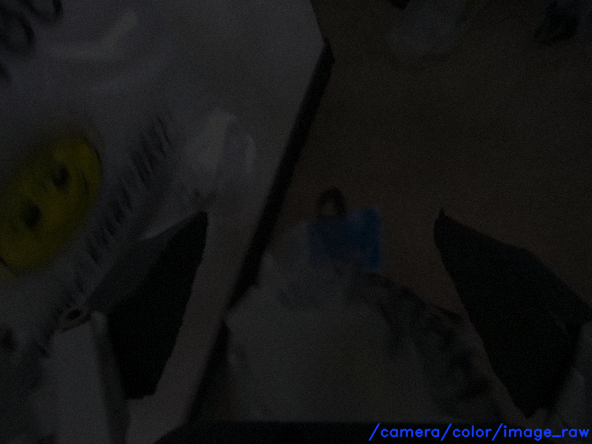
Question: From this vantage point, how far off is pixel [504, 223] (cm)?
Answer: 44 centimetres

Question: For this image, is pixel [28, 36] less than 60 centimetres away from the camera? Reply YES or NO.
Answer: YES

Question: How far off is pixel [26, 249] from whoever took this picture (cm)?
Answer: 27 centimetres

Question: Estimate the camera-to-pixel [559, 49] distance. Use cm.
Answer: 48 centimetres

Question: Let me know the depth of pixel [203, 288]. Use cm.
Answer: 49 centimetres

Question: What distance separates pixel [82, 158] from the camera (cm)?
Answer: 29 centimetres

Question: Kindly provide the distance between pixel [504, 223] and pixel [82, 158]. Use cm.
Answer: 54 centimetres

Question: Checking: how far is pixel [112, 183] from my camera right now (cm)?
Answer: 31 centimetres

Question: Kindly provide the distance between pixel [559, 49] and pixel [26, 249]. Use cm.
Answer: 74 centimetres

